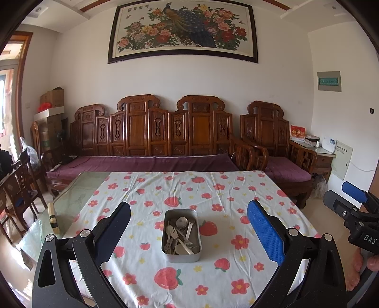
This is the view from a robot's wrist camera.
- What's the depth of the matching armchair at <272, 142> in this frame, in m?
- It's about 1.5 m away.
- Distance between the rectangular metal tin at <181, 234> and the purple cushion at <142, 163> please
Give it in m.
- Around 1.0 m, point to point.
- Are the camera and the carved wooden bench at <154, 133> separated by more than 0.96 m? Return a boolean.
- True
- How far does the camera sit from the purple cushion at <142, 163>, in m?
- 1.3 m or so.
